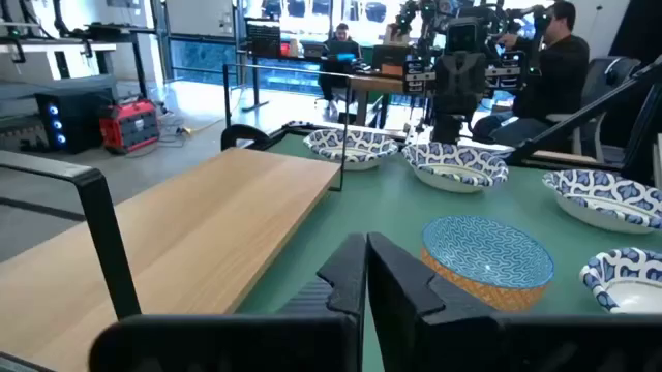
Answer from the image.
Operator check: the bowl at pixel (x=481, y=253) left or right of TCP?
My answer: right.
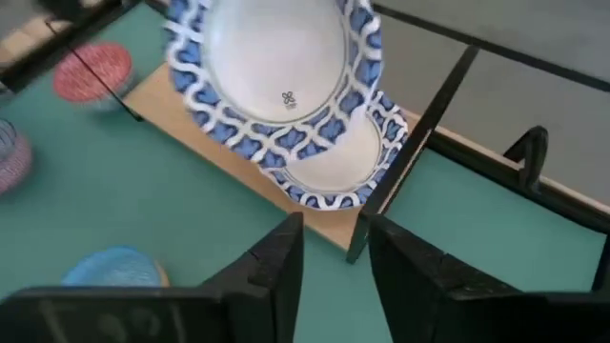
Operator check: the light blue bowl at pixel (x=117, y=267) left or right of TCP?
My answer: left.
